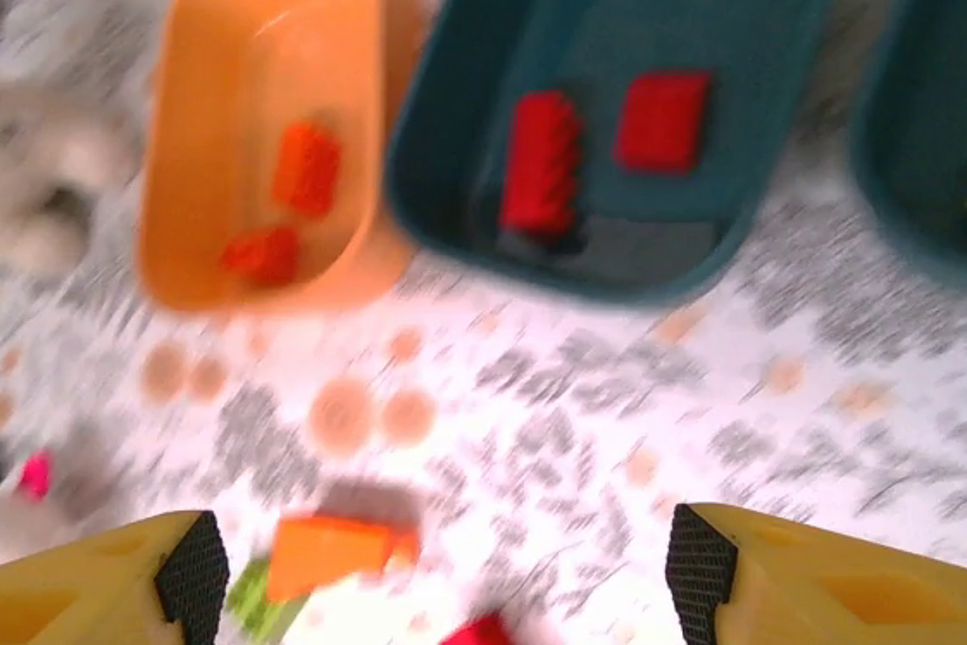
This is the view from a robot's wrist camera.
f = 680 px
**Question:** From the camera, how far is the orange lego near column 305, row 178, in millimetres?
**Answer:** 384 mm.

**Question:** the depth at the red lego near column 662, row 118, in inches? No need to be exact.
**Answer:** 12 in.

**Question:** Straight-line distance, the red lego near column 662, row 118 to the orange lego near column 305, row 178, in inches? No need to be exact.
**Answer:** 8 in.

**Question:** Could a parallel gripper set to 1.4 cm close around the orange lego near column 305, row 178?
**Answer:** No.

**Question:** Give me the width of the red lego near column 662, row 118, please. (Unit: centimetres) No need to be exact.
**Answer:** 3 cm.

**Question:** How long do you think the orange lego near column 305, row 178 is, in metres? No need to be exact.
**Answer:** 0.05 m.

